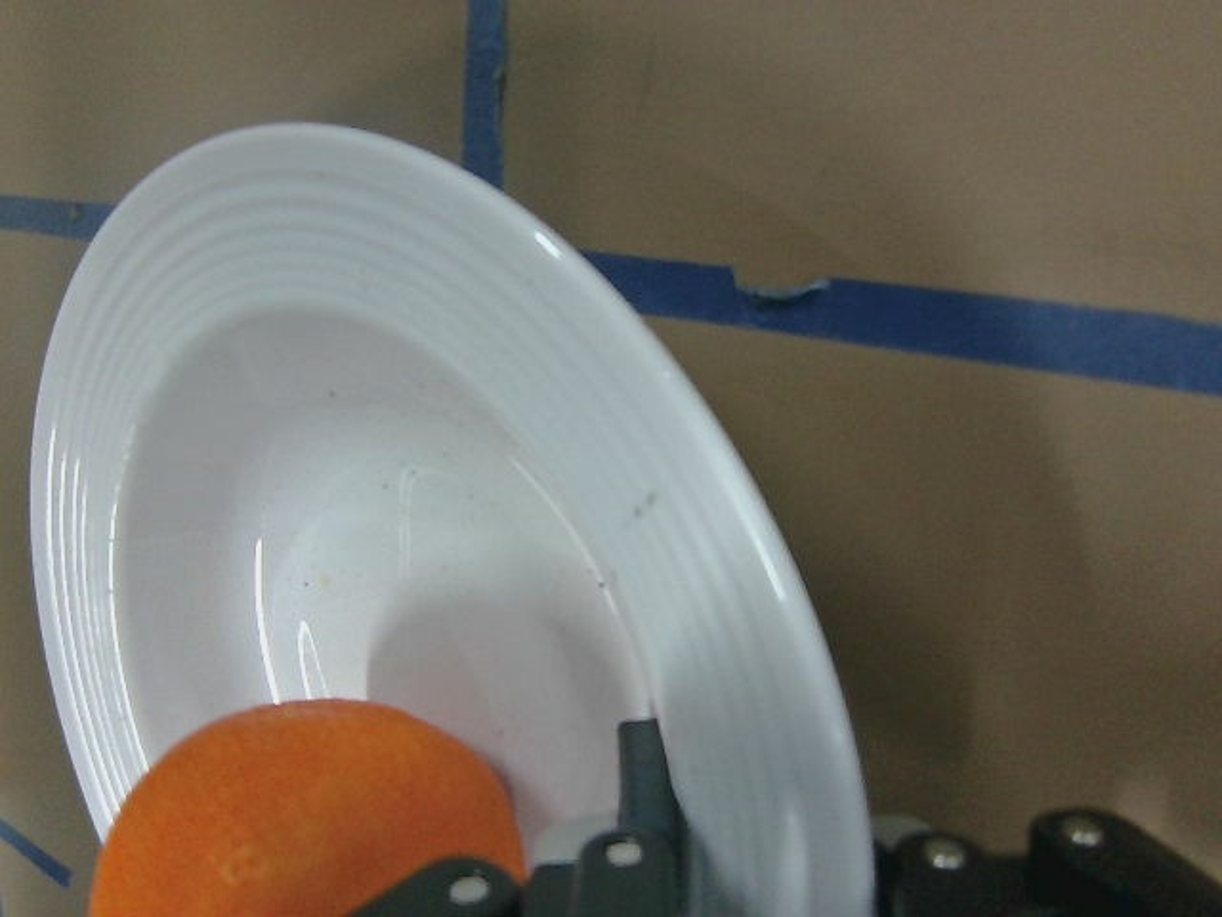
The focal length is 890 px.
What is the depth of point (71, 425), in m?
0.199
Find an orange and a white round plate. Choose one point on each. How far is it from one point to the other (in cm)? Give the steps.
Orange: at (291, 810), depth ≈ 14.6 cm
White round plate: at (367, 447), depth ≈ 18.1 cm
Difference in the image plane ≈ 6.0 cm
Depth difference = 18.1 − 14.6 = 3.5 cm
Distance = √(difference in the image plane² + depth difference²) = √(6.0² + 3.5²) = 6.9 cm
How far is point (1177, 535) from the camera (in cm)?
13.1
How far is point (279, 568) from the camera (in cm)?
20.8
